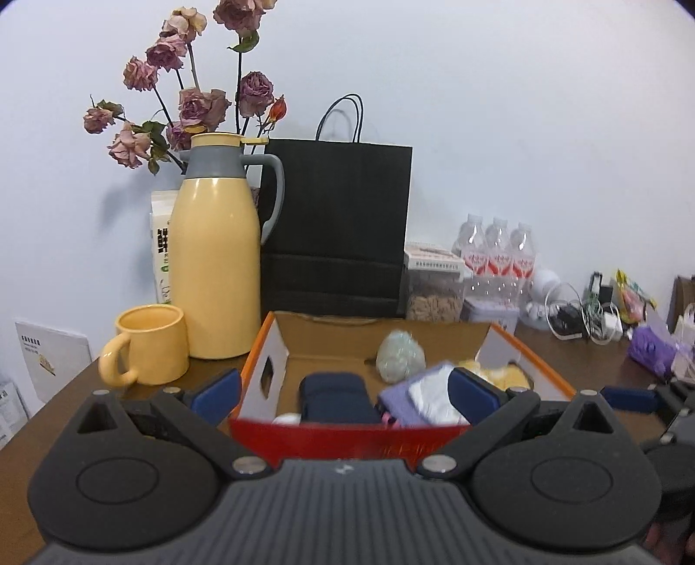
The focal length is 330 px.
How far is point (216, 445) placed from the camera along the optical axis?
0.065 metres

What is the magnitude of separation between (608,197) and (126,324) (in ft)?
3.541

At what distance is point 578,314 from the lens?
24.88 inches

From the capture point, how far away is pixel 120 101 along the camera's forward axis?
0.545 metres

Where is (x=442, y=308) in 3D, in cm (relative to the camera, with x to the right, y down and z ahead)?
(17.3, 3.3, 56.1)

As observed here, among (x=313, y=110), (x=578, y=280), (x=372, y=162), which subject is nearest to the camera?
(x=372, y=162)

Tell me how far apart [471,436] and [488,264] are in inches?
24.57

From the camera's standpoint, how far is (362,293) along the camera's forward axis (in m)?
0.568

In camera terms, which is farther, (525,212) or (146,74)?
(525,212)

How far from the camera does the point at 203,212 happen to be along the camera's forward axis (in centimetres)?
38.5

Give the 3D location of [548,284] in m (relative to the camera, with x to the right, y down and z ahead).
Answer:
(0.453, -0.013, 0.623)

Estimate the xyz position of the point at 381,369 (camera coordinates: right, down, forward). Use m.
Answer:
(0.045, 0.101, 0.403)

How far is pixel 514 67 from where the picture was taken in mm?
548

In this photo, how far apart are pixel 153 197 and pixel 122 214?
0.854 ft

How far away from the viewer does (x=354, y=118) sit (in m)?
0.591

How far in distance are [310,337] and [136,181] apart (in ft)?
1.847

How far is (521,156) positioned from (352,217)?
1.419 feet

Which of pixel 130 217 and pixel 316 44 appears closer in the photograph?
pixel 316 44

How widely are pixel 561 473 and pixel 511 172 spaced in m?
0.727

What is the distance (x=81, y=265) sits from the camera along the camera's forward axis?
25.77 inches

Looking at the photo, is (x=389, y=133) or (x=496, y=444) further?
(x=389, y=133)

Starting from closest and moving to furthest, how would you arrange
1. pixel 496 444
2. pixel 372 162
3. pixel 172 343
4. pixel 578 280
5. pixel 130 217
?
pixel 496 444
pixel 172 343
pixel 372 162
pixel 130 217
pixel 578 280

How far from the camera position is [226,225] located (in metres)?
0.400
